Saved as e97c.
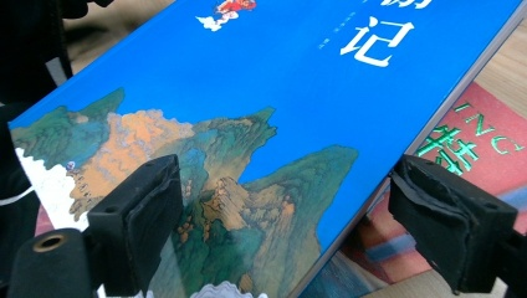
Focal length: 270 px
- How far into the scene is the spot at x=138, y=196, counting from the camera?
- about 68 millimetres
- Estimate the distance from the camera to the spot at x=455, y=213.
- about 65 millimetres
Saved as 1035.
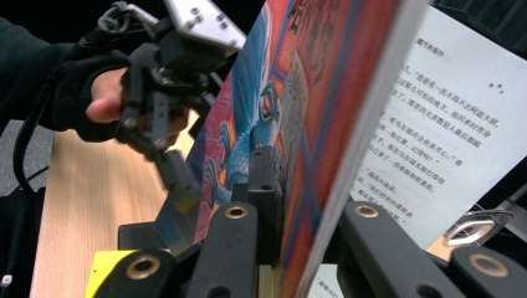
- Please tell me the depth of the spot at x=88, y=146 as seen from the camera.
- about 374 millimetres
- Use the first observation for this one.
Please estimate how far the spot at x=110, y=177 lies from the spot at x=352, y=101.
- about 108 millimetres
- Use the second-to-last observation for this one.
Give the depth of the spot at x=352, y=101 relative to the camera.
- about 109 millimetres
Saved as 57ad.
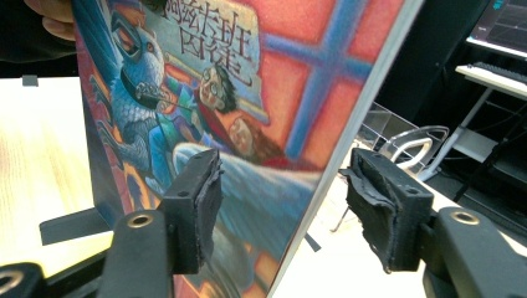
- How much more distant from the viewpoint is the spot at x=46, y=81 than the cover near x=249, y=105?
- about 385 millimetres
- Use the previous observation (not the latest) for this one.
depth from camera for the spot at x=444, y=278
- about 51 millimetres
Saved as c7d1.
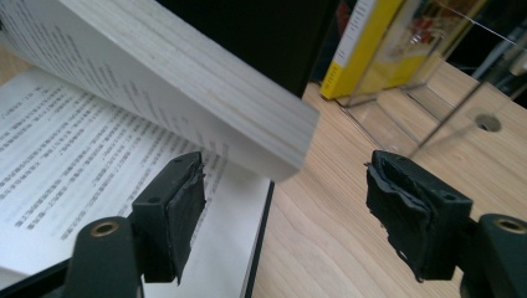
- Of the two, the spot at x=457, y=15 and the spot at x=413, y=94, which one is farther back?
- the spot at x=413, y=94
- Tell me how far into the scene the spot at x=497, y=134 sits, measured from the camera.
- about 303 millimetres
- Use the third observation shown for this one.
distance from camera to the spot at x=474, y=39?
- about 1558 millimetres
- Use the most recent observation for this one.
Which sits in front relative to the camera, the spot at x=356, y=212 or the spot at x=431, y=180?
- the spot at x=431, y=180
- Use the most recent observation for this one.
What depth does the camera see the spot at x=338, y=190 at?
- about 216 millimetres
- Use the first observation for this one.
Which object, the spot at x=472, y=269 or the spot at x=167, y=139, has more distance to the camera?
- the spot at x=167, y=139
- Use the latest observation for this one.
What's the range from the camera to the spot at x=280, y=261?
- about 173 millimetres
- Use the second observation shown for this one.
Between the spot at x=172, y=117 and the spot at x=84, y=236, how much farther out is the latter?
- about 43 millimetres
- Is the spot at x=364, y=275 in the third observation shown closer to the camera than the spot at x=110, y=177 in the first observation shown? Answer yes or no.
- no
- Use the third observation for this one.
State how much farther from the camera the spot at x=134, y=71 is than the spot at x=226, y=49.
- about 41 millimetres
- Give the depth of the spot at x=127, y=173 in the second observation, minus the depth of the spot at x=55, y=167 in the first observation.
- 225 millimetres
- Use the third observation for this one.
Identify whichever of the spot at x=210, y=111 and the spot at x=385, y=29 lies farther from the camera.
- the spot at x=210, y=111
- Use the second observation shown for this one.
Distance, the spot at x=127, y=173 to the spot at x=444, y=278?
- about 374 millimetres
